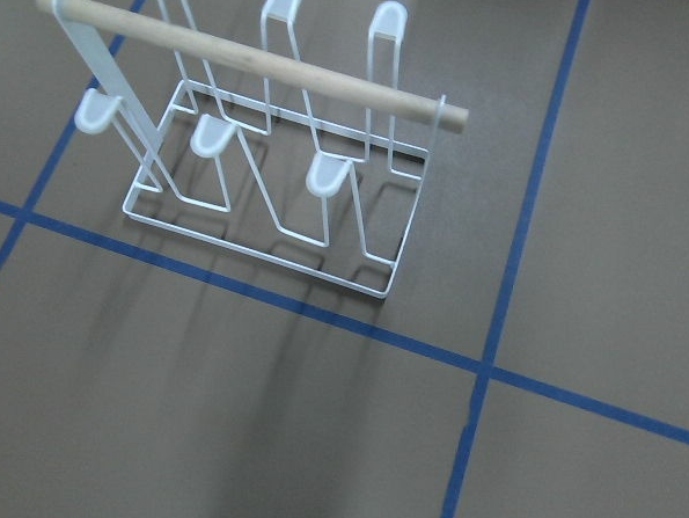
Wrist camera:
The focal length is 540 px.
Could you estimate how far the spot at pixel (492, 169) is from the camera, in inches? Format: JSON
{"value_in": 18.2}
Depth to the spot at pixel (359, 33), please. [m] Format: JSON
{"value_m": 0.501}
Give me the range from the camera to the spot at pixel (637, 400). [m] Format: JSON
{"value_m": 0.409}
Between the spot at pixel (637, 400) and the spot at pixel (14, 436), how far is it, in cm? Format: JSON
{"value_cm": 47.5}
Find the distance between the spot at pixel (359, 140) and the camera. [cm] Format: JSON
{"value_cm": 46.7}
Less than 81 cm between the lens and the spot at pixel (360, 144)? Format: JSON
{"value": true}
